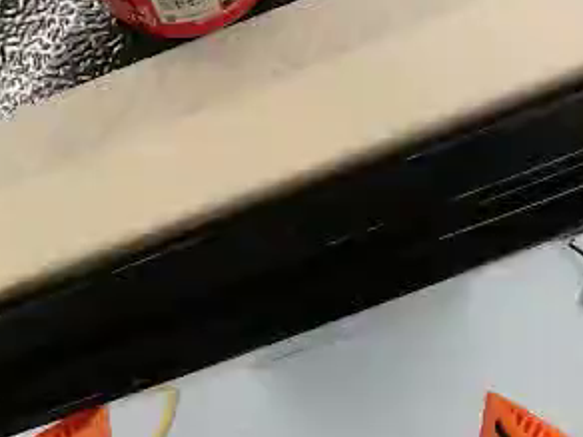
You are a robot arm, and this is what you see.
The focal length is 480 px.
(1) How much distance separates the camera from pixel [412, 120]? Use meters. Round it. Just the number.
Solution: 0.14
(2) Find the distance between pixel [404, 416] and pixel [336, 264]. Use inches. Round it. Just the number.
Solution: 32
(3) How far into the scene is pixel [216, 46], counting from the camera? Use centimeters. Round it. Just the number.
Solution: 15
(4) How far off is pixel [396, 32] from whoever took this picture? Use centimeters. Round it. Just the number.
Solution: 15
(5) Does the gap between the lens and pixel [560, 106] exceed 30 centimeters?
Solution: no
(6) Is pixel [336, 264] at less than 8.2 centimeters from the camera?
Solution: no
